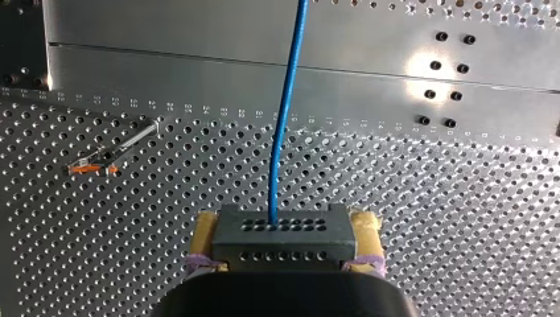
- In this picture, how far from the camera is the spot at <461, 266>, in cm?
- 51.2 cm
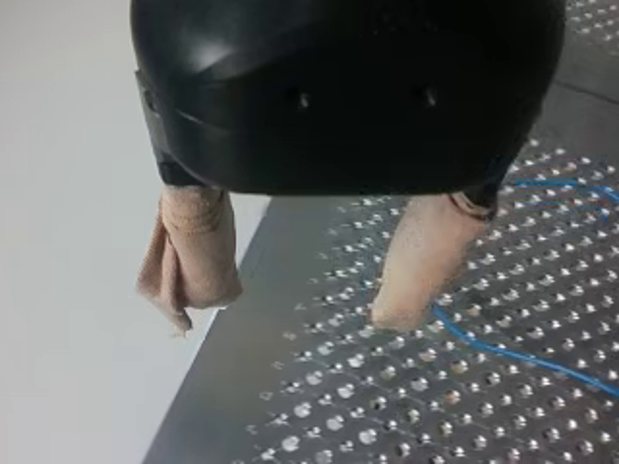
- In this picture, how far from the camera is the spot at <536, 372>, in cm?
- 36.8 cm
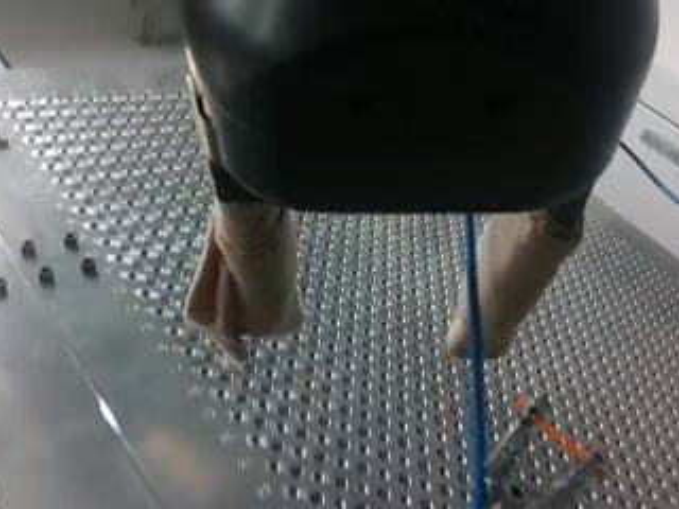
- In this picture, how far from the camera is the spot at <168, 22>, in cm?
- 241.1 cm
